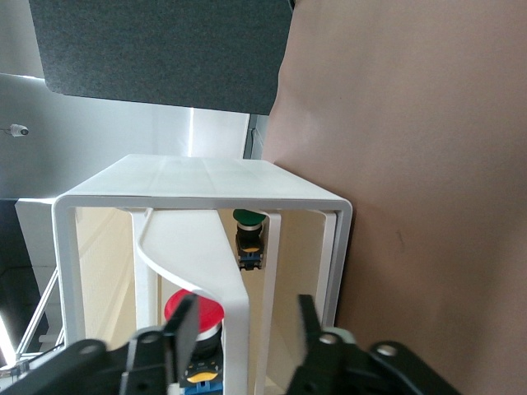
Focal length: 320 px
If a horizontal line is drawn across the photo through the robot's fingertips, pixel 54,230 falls above it.
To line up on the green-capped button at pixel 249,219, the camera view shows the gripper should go up.
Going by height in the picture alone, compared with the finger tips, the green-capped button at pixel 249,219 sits higher.
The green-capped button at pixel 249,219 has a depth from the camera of 36.2 cm.
